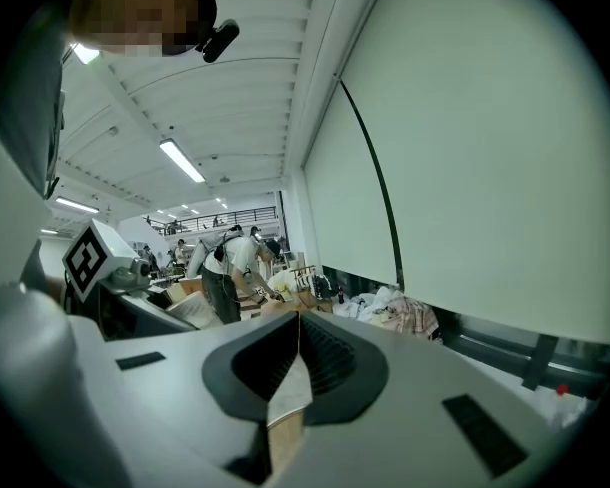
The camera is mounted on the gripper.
The distance between the camera and the spot at (316, 127) comes out to 1.73 m.
Between the spot at (227, 211) and the spot at (361, 164), the greater distance from the camera belongs to the spot at (227, 211).
The spot at (369, 124) appears at a camera distance of 0.87 m.
In the real scene, the spot at (227, 211) and the spot at (361, 164) are separated by 4.46 m, point to point.
Looking through the camera, the spot at (414, 296) is about 0.80 m away.
Along the camera's viewing axis, the spot at (301, 139) is 1.96 m out.
